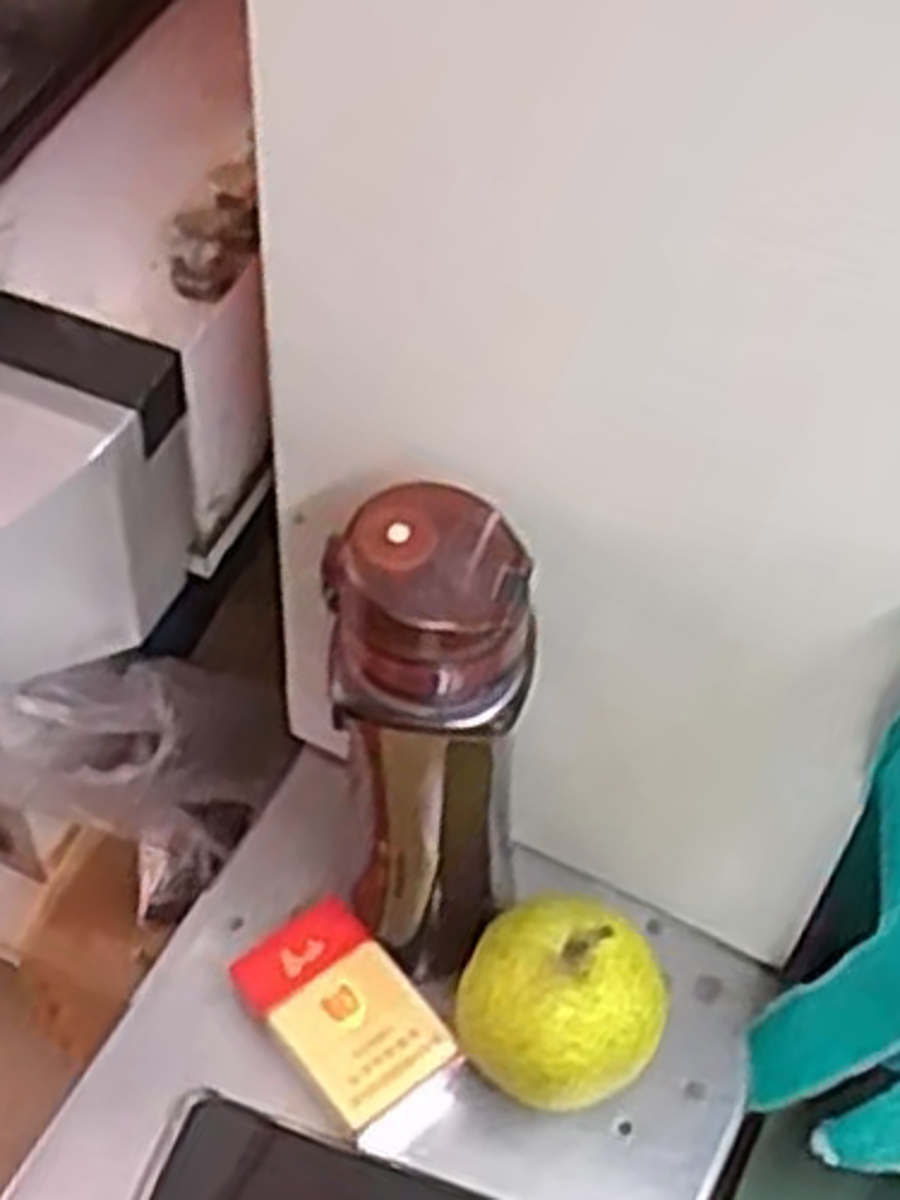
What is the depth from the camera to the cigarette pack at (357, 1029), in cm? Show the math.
Opposite edges: (276, 927), (413, 1092)
Actual span across the line of sight ~ 8.6 cm
Apparent span = sqrt((413 - 276)**2 + (1092 - 927)**2) = 214 px
Focal length ~ 1620 px
Depth = focal length * actual span / apparent span = 1620 * 8.6 / 214 = 65.1 cm
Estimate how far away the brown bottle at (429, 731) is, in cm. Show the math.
Opposite edges: (422, 480), (452, 978)
Actual span across the line of sight ~ 18.5 cm
Apparent span = sqrt((452 - 422)**2 + (978 - 480)**2) = 499 px
Depth = focal length * actual span / apparent span = 1620 * 18.5 / 499 = 60.1 cm
